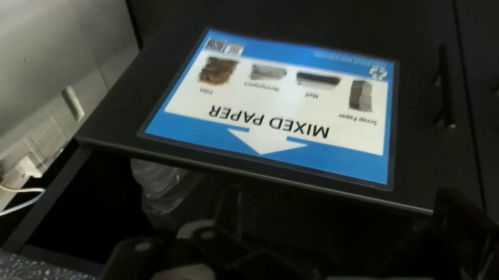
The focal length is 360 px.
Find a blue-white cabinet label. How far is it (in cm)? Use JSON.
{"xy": [281, 109], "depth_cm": 44.8}
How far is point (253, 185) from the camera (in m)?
0.40
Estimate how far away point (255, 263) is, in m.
0.09
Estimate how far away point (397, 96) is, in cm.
46.8
